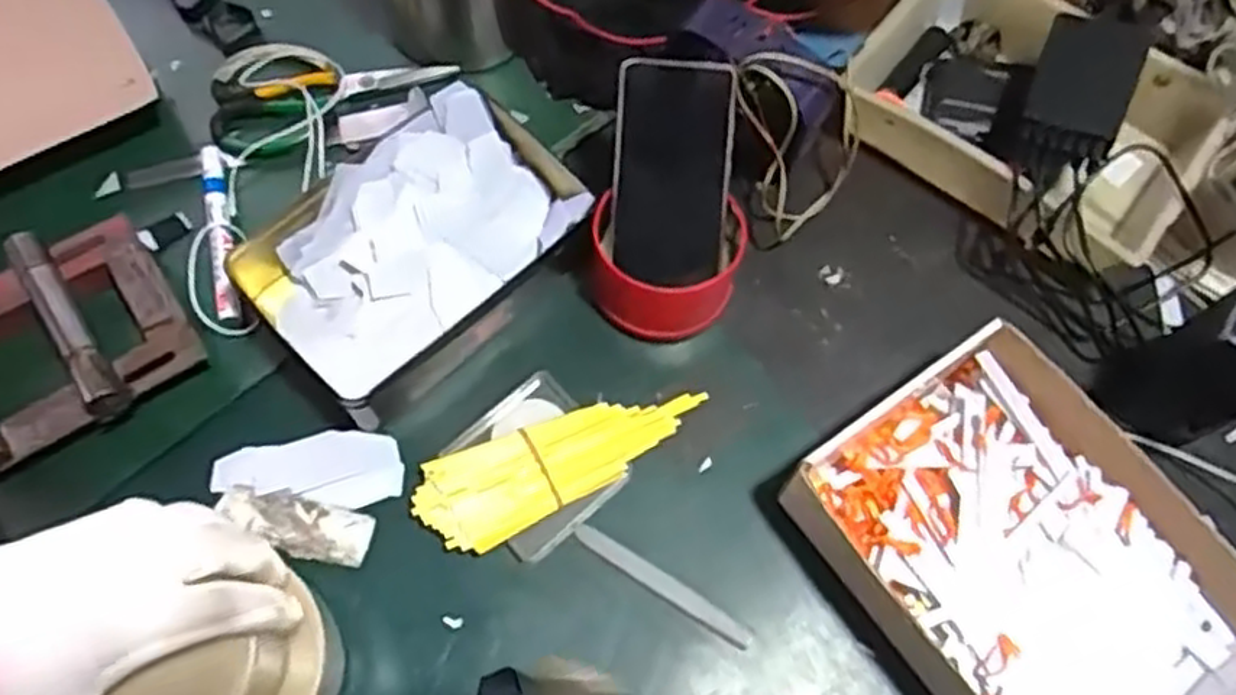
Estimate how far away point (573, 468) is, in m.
0.58
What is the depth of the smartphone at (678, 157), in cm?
61.3
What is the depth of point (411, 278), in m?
0.59
